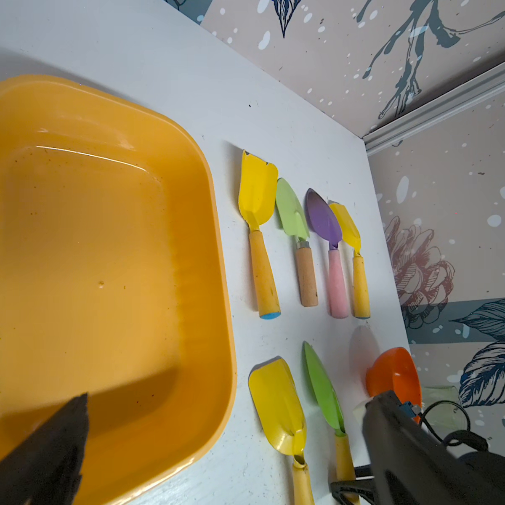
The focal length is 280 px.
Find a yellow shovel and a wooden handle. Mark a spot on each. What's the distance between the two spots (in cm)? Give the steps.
Yellow shovel: pixel (275, 398), depth ≈ 32.0 cm
Wooden handle: pixel (261, 267), depth ≈ 34.1 cm
Difference across the image ≈ 13.8 cm
Depth difference = 34.1 - 32.0 = 2.1 cm
Distance = sqrt(difference across the image^2 + depth difference^2) = sqrt(13.8^2 + 2.1^2) = 14.0 cm
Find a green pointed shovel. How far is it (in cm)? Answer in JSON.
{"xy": [317, 374], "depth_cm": 37.6}
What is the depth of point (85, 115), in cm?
21.0
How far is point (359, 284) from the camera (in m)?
0.490
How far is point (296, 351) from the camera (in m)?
0.380
